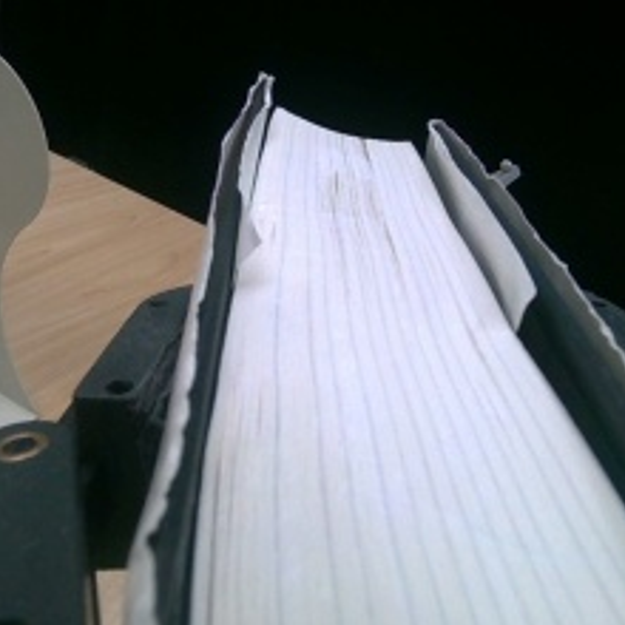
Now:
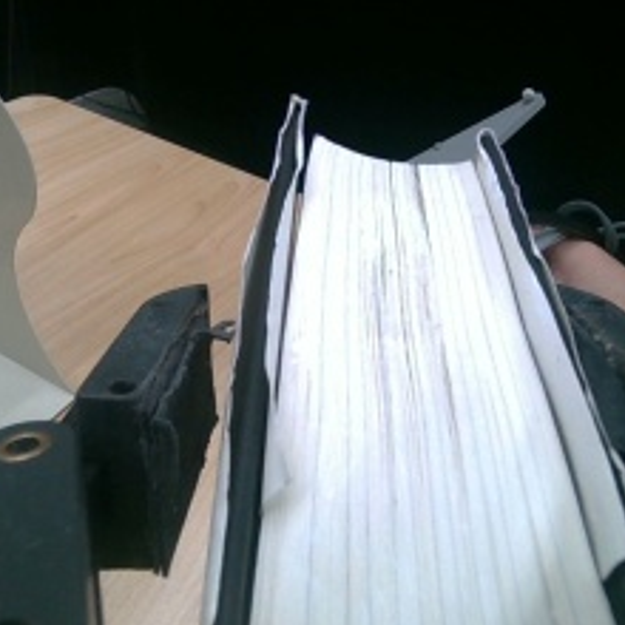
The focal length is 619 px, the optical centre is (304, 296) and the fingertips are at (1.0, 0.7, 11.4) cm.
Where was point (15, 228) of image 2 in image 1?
[11, 235]
